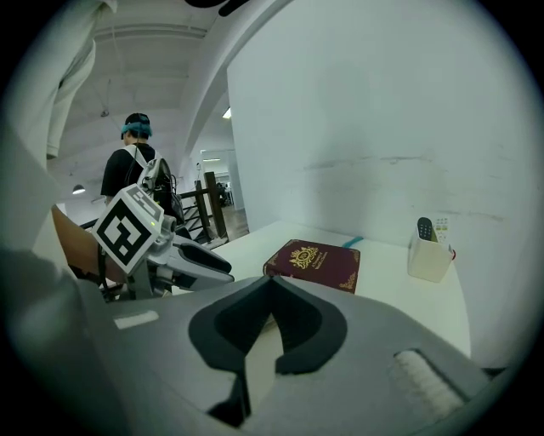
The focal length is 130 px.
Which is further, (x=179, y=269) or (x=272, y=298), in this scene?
(x=179, y=269)

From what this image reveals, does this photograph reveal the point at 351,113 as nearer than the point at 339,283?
No

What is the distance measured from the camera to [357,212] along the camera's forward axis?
420 mm

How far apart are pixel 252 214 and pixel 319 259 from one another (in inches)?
28.66

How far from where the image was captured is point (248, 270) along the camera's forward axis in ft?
1.212

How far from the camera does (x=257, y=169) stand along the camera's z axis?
0.781 meters

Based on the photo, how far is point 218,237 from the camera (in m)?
2.100

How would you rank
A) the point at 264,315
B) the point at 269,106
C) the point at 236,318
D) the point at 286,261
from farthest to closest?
1. the point at 269,106
2. the point at 286,261
3. the point at 264,315
4. the point at 236,318

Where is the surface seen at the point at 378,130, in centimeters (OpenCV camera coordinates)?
(32.7, -26.3, 28.6)

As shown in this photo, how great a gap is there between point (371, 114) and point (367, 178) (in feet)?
0.691

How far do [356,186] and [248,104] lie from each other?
797 mm

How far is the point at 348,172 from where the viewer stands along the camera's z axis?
1.327ft

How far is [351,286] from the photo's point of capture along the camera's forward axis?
20.4cm

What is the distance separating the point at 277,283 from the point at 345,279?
0.682 feet

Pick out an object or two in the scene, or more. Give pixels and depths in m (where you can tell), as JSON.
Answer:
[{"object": "person", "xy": [137, 171]}, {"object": "book", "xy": [314, 264], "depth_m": 0.290}]

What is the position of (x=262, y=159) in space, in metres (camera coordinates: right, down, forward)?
(-0.063, -0.332, 0.723)

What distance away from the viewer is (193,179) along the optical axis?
327.2 cm

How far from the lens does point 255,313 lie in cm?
8.1
